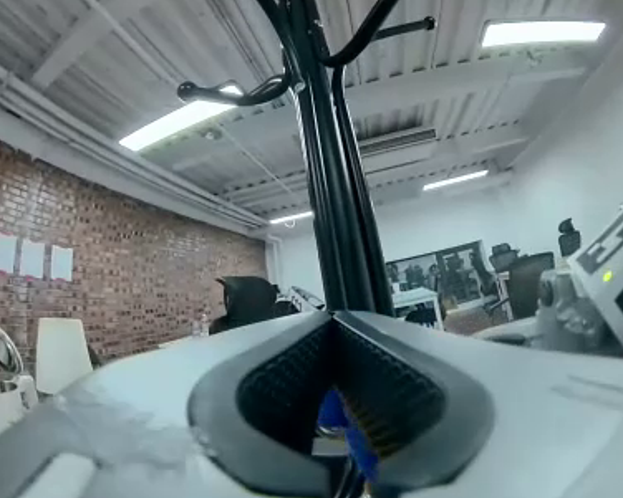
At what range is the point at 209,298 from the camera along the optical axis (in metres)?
4.174

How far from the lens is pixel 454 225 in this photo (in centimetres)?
499.0

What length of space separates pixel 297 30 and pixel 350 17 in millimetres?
1949

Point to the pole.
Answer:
[327,187]

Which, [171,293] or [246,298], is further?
[171,293]

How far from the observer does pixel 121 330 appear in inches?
97.54

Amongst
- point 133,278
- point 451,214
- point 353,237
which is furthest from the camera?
point 451,214

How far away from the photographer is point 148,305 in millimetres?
2915

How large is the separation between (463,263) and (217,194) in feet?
17.504

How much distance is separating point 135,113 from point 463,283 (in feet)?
21.736

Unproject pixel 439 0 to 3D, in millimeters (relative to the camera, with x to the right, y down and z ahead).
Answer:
(1033, -1940, 1210)

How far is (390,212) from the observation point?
532.4 cm

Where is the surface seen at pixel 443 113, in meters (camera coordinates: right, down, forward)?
(2.044, -2.021, 3.138)

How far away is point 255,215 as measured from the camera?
4.917 meters

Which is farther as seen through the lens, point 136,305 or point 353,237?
point 136,305

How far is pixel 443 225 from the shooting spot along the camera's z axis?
16.564 ft

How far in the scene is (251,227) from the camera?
211.60 inches

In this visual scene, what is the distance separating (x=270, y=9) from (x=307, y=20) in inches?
2.02
